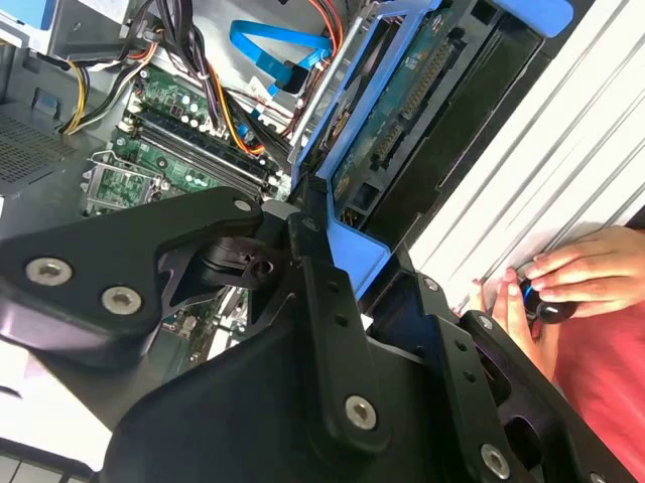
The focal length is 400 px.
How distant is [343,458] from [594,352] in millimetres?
692

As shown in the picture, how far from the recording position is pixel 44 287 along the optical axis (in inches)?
2.44

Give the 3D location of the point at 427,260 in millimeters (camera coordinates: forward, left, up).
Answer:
(485, -130, -26)

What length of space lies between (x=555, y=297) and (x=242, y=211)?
434 millimetres

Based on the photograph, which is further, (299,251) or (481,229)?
(481,229)

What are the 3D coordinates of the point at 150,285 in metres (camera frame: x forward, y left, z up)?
(0.072, 0.031, -0.008)

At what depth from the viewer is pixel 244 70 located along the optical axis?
1.264ft

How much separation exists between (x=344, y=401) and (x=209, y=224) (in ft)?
0.175

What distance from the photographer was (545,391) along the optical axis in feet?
0.325

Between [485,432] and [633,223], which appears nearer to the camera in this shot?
[485,432]

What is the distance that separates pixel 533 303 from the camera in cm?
46.8

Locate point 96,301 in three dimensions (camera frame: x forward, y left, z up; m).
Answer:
(0.064, 0.036, -0.010)

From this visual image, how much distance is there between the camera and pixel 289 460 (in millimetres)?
60

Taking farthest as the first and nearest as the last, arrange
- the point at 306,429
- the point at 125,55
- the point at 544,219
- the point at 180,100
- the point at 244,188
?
the point at 544,219 → the point at 244,188 → the point at 180,100 → the point at 125,55 → the point at 306,429

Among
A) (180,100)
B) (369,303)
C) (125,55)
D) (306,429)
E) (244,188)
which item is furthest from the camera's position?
(244,188)

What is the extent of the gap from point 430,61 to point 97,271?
102 millimetres

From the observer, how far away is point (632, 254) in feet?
1.374

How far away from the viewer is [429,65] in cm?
11.6

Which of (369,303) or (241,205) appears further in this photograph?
(369,303)

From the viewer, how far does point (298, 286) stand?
94 mm

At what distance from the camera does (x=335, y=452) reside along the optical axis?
61 mm

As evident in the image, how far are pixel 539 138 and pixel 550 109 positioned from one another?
0.030 meters

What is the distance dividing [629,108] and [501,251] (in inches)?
7.63
